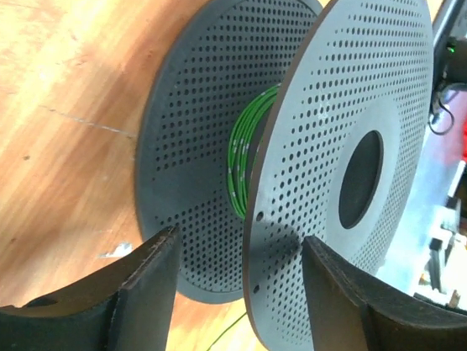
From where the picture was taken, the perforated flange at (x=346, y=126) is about 15.6 centimeters away.
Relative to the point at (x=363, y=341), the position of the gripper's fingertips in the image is higher.
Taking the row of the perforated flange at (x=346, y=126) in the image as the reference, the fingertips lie below it.
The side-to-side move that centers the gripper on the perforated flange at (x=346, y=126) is 4.5 centimeters right.
